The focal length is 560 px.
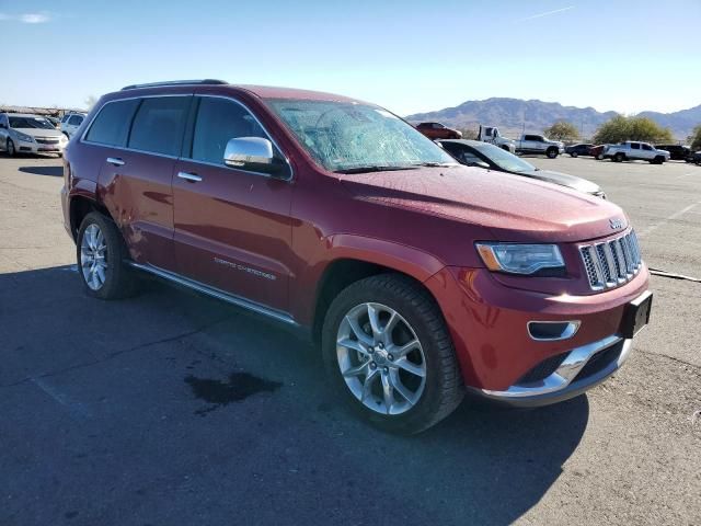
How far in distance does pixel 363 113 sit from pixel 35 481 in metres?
3.20

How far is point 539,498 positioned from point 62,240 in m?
7.18

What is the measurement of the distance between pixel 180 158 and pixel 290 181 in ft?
4.17

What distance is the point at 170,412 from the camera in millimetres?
3297

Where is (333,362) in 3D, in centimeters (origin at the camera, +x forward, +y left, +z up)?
(332, 10, -59)

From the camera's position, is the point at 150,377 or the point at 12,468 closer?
the point at 12,468

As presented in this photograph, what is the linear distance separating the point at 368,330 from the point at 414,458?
740 millimetres

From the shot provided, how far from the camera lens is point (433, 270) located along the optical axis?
2.77 m

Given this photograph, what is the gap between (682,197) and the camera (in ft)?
55.7

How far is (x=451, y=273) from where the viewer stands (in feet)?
8.91

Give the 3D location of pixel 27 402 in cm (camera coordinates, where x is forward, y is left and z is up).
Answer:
(335, 194, -84)

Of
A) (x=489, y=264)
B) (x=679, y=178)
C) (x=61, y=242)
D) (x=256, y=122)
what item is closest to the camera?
(x=489, y=264)

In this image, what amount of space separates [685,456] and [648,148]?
48.9 metres

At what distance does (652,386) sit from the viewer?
383cm

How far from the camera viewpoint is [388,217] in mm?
2965

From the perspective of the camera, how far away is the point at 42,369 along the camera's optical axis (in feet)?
12.4

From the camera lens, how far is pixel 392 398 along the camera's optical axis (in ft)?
10.2

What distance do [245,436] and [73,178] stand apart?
3559mm

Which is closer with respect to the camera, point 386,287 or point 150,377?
point 386,287

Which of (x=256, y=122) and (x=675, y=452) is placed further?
(x=256, y=122)

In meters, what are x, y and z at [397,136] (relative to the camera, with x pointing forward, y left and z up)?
(4.32, -0.36, 0.98)

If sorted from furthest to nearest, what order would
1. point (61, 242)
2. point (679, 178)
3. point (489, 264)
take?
1. point (679, 178)
2. point (61, 242)
3. point (489, 264)

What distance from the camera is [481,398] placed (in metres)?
2.79
